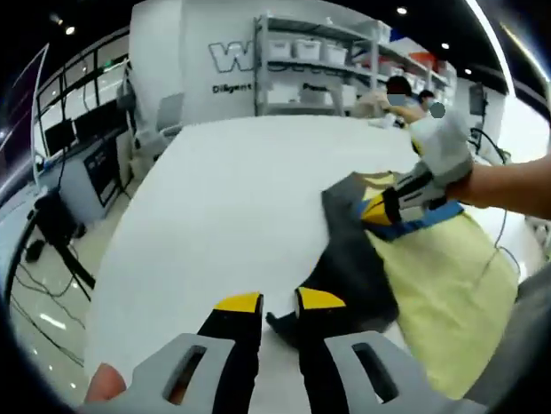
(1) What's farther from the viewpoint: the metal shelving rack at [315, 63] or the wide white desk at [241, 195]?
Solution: Seen from the camera, of the metal shelving rack at [315, 63] and the wide white desk at [241, 195] the further one is the metal shelving rack.
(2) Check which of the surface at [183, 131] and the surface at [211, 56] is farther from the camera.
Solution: Measured from the camera, the farther of the surface at [183, 131] and the surface at [211, 56] is the surface at [211, 56].
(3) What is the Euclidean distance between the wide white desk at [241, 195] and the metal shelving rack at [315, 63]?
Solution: Going straight from the wide white desk at [241, 195] to the metal shelving rack at [315, 63] covers 2.111 metres.
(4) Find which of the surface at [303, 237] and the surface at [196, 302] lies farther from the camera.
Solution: Between the surface at [196, 302] and the surface at [303, 237], the one that lies farther from the camera is the surface at [303, 237].
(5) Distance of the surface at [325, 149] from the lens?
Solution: The image puts the surface at [325, 149] at a depth of 0.513 metres.
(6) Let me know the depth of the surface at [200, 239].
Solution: The image puts the surface at [200, 239] at a depth of 0.236 metres.
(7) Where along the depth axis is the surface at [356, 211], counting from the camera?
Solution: By my estimate, the surface at [356, 211] is 0.270 metres from the camera.
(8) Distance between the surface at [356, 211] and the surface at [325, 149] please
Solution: The segment joining the surface at [356, 211] and the surface at [325, 149] has a length of 0.299 metres.
